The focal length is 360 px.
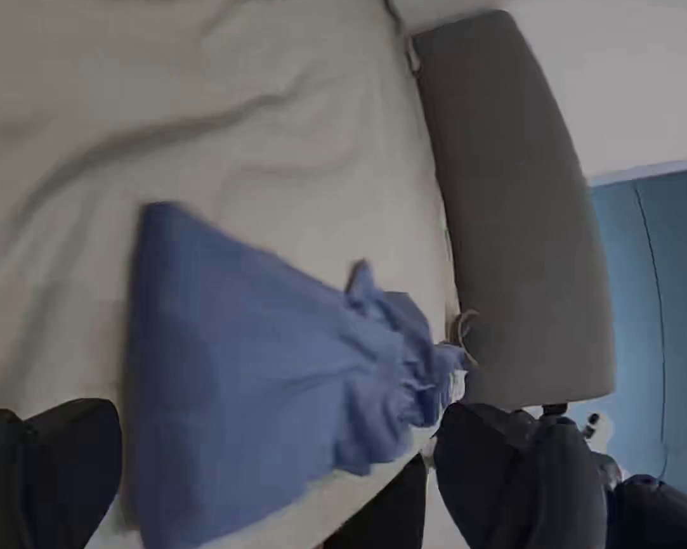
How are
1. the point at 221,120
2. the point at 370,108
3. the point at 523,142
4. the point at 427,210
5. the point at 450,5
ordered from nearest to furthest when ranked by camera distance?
the point at 221,120 < the point at 370,108 < the point at 427,210 < the point at 523,142 < the point at 450,5

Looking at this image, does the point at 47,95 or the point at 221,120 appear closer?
the point at 47,95

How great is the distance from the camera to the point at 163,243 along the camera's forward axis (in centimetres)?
15.9

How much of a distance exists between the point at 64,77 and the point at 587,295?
3.921 ft

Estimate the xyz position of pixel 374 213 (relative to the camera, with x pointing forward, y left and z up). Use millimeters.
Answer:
(503, -45, 84)

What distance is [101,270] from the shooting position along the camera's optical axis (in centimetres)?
13.5

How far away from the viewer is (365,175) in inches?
19.36

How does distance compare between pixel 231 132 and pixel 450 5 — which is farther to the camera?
pixel 450 5

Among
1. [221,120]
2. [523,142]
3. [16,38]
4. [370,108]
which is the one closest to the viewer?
[16,38]

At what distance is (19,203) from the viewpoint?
100 millimetres

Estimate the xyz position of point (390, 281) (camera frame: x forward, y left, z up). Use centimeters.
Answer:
(52.9, -6.9, -1.1)

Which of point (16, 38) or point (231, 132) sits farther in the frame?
point (231, 132)

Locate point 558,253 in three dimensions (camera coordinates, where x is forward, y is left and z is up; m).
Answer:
(0.992, -0.660, 0.050)

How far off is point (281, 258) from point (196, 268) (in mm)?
97

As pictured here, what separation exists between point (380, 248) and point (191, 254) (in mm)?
361

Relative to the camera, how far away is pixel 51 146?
0.369 ft

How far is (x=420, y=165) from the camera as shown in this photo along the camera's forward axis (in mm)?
937

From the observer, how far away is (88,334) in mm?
125

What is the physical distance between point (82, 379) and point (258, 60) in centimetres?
28.8

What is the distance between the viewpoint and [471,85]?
1216 millimetres

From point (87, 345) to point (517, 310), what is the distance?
43.06 inches

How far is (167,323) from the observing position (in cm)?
15.3

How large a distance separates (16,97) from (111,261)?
0.088m
